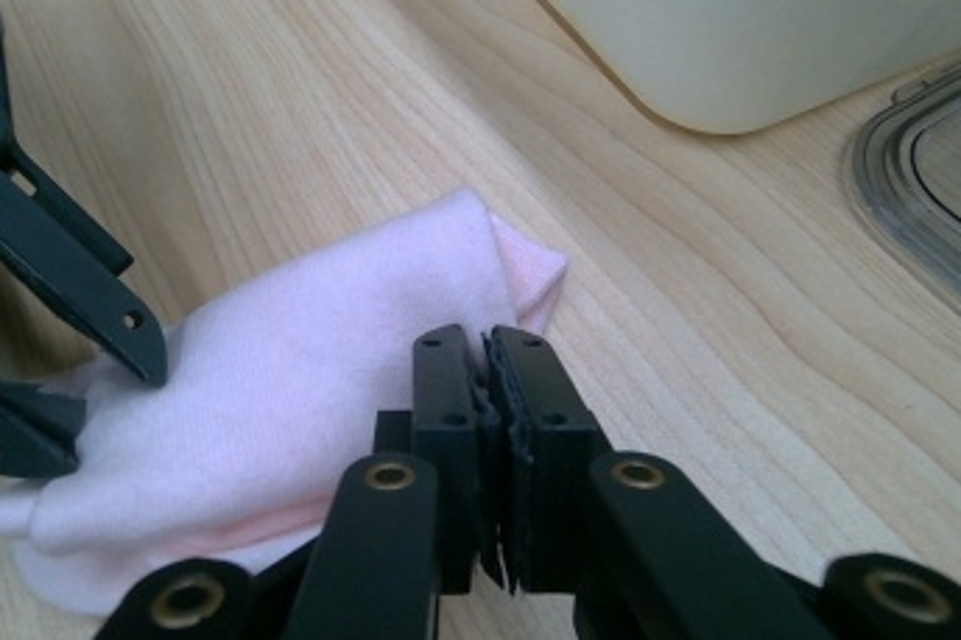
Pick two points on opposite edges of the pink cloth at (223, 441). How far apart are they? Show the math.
True size ≈ 10.8 cm
Edges: (14, 548), (564, 268)
Apparent size = √((564 - 14)² + (548 - 268)²) = 617 px
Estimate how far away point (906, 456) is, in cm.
12.3
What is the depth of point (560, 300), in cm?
13.6
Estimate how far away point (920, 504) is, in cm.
11.8
